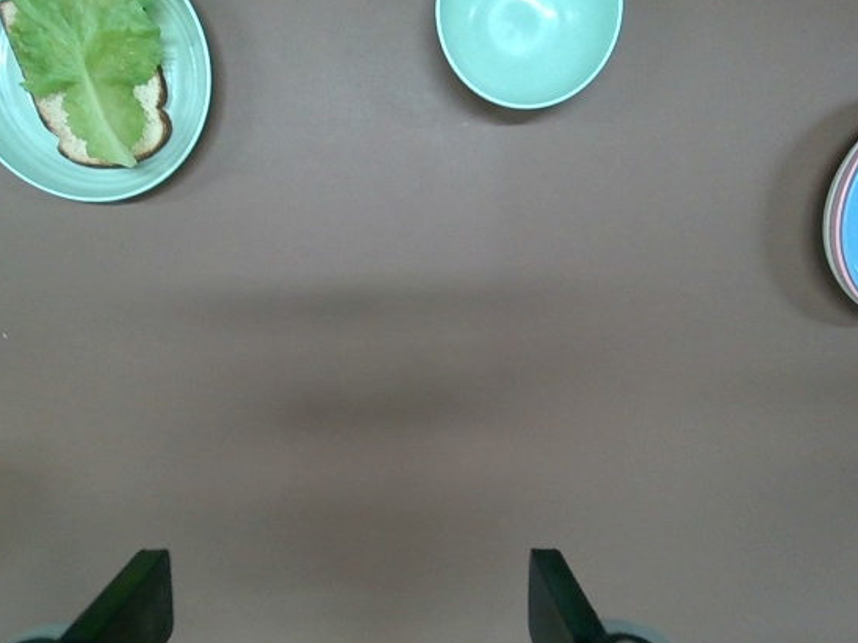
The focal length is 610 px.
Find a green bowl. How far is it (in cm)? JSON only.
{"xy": [529, 21], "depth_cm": 47.2}
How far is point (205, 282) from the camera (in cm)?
53.0
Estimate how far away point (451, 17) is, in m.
0.456
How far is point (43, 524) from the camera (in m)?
0.583
